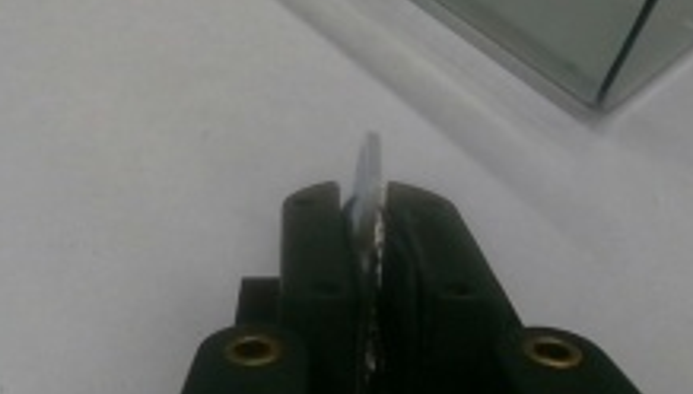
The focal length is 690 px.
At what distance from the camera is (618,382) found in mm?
67

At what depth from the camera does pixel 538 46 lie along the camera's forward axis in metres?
0.17

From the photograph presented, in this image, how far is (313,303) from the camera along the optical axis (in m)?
0.08

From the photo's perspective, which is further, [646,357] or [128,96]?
[128,96]

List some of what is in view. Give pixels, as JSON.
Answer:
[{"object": "thin clear plate", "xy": [367, 192]}]

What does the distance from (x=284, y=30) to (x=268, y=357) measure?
115 millimetres

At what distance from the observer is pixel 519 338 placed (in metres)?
0.07

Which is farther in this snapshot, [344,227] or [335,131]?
[335,131]

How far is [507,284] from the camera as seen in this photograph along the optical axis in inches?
5.18

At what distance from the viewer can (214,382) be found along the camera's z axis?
6.5 cm

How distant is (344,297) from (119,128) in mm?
91

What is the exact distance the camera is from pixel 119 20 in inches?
6.66

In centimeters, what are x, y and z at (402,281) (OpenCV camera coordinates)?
(0.7, 1.0, 8.5)

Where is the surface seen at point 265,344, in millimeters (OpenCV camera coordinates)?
(-9, 16, 72)

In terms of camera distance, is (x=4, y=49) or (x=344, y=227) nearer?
(x=344, y=227)

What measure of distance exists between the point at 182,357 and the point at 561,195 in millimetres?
82

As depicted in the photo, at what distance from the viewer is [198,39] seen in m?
0.17

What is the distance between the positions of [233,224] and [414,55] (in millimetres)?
62
